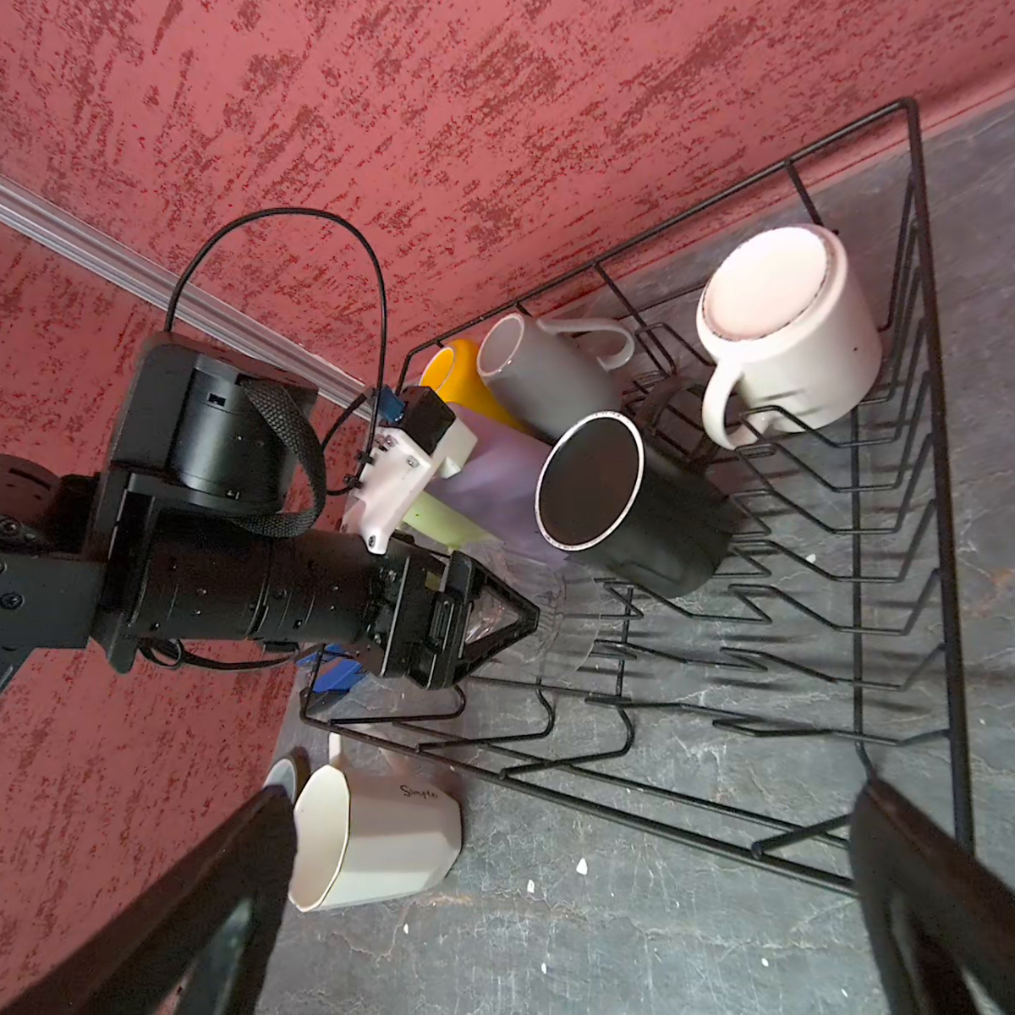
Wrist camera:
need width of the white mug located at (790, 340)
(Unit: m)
0.087 m
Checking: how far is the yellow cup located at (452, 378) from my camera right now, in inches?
18.7 in
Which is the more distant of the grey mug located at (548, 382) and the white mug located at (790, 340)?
the grey mug
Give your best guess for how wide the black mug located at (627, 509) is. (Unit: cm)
6.8 cm
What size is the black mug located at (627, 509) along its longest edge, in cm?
11.9 cm
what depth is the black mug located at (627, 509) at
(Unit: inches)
11.5 in
